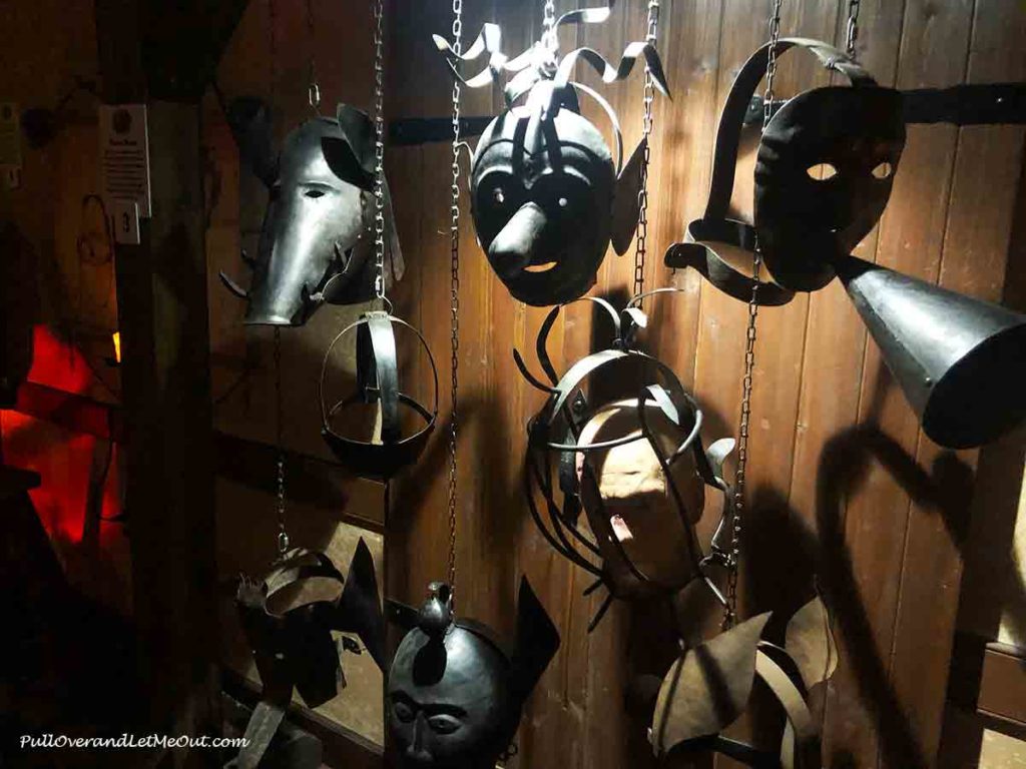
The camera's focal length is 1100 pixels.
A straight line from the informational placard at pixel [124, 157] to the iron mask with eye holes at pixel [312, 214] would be 0.5 m long.
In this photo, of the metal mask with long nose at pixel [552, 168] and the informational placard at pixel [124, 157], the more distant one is the informational placard.
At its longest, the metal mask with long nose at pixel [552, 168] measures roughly 0.3 m.
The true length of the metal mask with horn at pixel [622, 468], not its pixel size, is 0.4 m.
